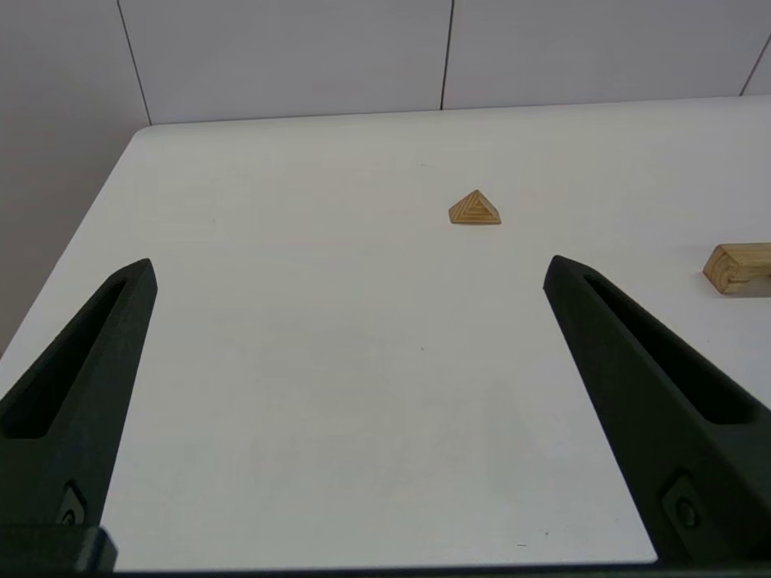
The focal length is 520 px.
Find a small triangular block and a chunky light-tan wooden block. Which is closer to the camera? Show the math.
Small triangular block: pixel (471, 211), depth ≈ 49.7 cm
Chunky light-tan wooden block: pixel (742, 262), depth ≈ 39.4 cm
Compare the depths: 39.4 < 49.7
Answer: chunky light-tan wooden block
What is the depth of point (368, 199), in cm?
54.0
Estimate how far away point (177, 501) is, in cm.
30.1
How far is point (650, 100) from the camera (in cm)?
69.8
